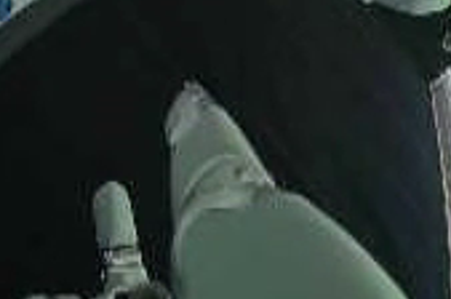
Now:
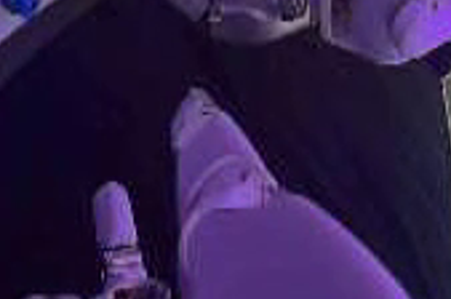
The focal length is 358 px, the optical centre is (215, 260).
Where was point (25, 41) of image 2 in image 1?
[1, 43]
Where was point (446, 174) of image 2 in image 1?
[434, 179]
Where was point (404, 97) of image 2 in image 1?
[392, 103]
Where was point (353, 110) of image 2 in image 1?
[340, 116]
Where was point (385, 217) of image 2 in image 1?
[371, 222]
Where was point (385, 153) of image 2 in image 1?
[372, 159]
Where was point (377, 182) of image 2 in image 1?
[364, 188]
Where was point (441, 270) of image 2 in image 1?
[428, 276]
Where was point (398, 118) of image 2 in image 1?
[386, 124]
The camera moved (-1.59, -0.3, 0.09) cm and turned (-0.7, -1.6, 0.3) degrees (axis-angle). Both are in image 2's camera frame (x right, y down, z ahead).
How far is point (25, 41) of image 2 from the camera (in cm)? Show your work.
In image 1: (1, 43)
Lens distortion: too large to triangulate
Depth ≈ 28.2 cm
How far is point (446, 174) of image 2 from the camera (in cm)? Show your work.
In image 1: (434, 179)
Lens distortion: too large to triangulate
Depth ≈ 174.4 cm
